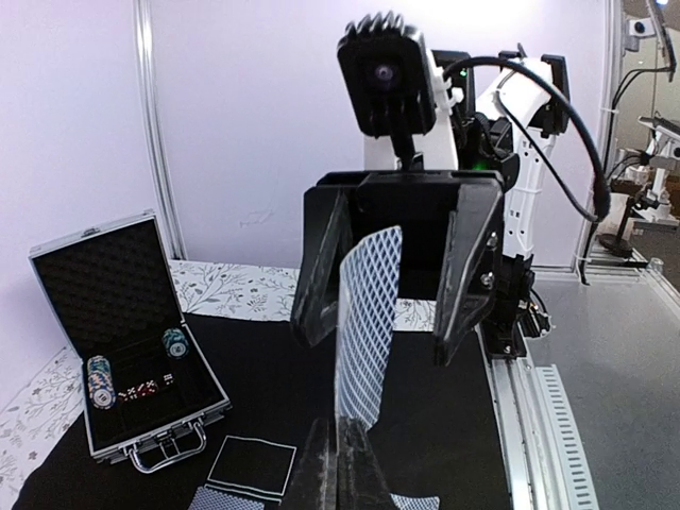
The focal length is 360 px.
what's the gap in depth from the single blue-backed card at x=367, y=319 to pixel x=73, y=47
40.0 cm
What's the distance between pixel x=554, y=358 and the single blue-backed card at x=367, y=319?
54.6 cm
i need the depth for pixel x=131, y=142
73.2 cm
